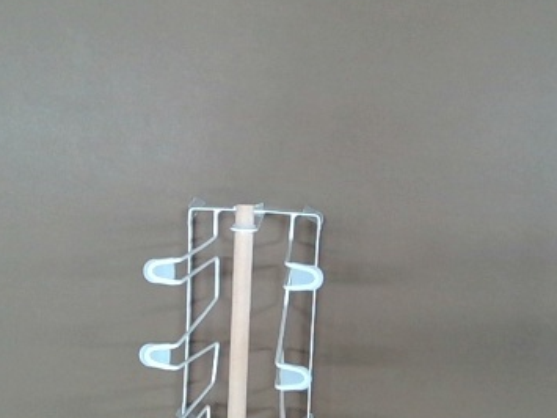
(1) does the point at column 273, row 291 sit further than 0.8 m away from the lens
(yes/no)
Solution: no
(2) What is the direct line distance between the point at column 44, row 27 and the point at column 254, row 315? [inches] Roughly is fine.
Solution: 14
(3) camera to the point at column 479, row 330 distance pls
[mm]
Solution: 621
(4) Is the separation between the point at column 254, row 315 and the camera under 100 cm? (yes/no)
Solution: yes
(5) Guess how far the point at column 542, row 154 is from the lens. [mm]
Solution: 610
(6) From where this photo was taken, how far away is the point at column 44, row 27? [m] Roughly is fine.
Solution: 0.61
